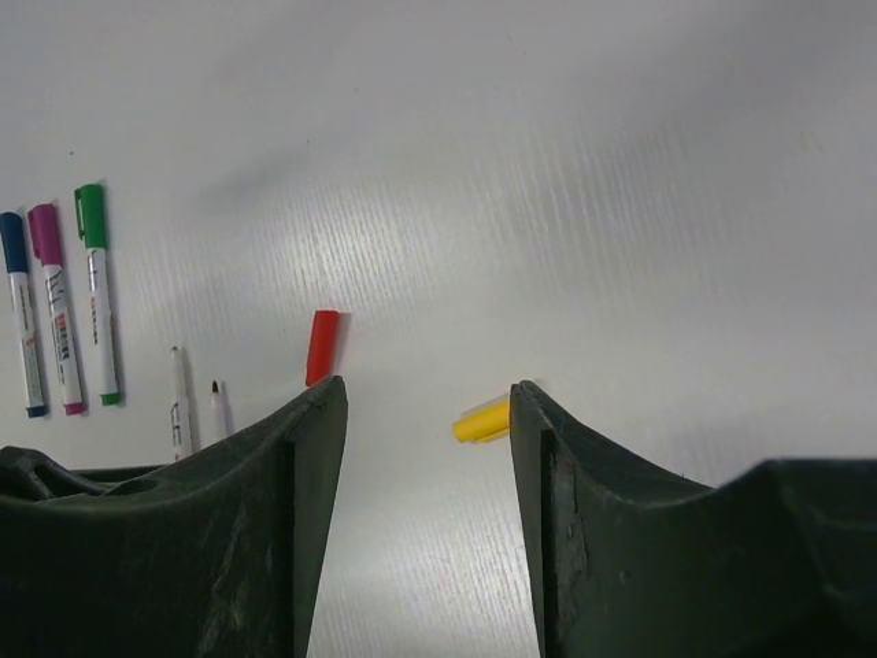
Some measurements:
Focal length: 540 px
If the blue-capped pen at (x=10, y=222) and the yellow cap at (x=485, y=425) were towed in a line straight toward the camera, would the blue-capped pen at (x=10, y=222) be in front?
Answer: no
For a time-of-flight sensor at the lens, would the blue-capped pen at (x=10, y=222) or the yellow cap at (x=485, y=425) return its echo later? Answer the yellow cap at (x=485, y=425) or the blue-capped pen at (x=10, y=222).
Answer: the blue-capped pen
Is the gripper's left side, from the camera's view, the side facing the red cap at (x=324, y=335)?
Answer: yes
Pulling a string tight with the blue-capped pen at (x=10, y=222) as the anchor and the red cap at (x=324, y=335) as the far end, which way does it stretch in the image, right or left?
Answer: right
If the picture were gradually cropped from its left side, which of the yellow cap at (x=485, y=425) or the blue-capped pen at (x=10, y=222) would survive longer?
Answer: the yellow cap
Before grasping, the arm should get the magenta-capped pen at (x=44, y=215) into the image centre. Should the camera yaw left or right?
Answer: left
